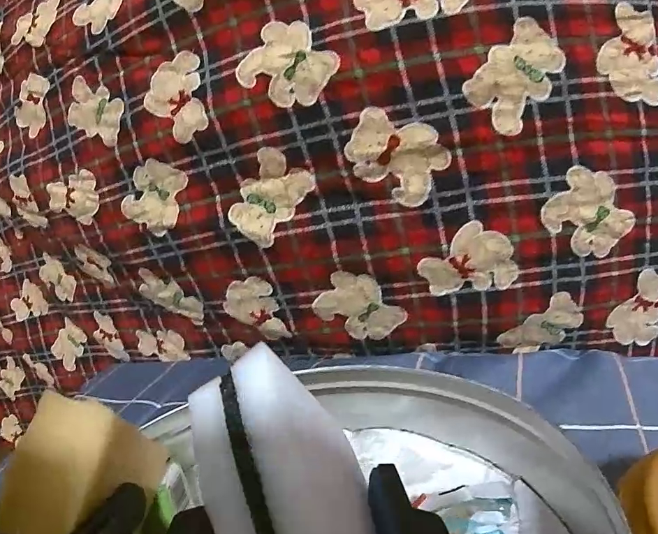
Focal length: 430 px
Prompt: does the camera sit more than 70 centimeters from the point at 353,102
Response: No

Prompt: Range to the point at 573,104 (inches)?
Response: Approximately 9.9 inches

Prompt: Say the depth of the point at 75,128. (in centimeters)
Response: Approximately 35.5 centimeters

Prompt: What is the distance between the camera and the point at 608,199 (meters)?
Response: Approximately 0.269 meters

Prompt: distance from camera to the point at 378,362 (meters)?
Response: Approximately 0.370 meters

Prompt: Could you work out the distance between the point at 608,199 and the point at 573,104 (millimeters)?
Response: Approximately 74 millimeters

